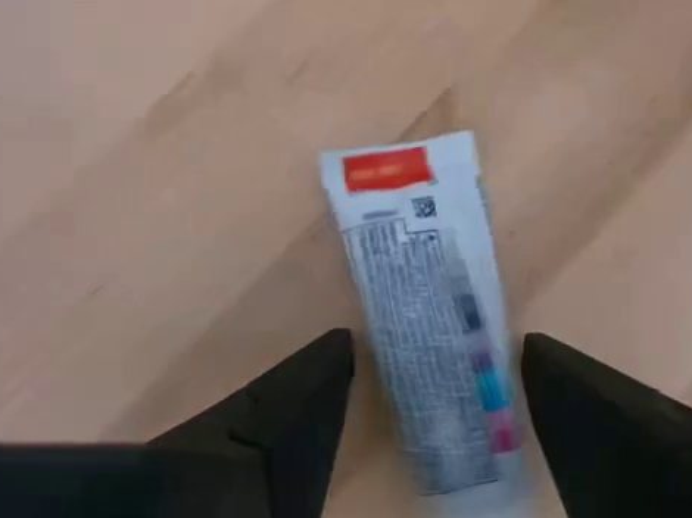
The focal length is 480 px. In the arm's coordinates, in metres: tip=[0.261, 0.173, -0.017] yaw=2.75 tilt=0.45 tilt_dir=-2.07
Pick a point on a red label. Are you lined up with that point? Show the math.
Red label: pixel (387, 169)
Spot straight below the gripper: (445, 348)
Error right in the picture ≈ -0.013 m
Error up in the picture ≈ 0.039 m
Picture right, in the arm's axes = (cos(yaw), sin(yaw)) = (cos(2.75), sin(2.75)) = (-0.924, 0.382)
Picture up, in the arm's axes = (-sin(yaw), cos(yaw)) = (-0.382, -0.924)
Move = error right × picture right + error up × picture up = -0.013 × (-0.924, 0.382) + 0.039 × (-0.382, -0.924) = (-0.003, -0.041) m
New position = tip + move = (0.261, 0.173) + (-0.003, -0.041) = (0.258, 0.132) m
Length of the move = √((-0.003)² + (-0.041)²) = 0.041 m
Lined up (within 0.02 m)? 0.041 ≥ 0.02, so no
